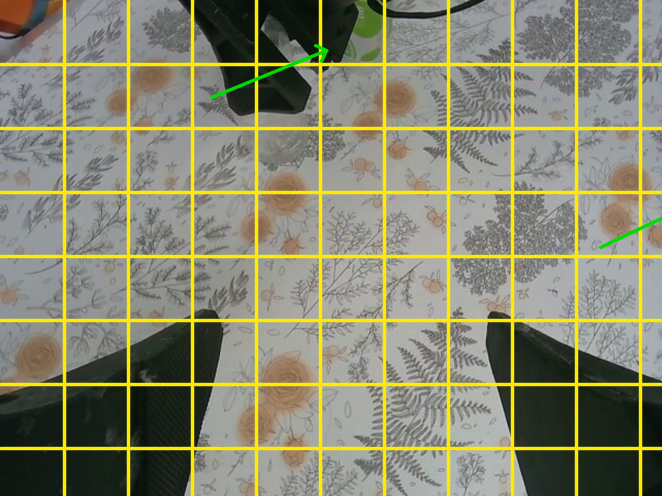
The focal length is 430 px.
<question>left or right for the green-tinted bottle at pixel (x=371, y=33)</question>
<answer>Right</answer>
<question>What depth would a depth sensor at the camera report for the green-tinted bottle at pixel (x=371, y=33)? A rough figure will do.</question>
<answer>0.38 m</answer>
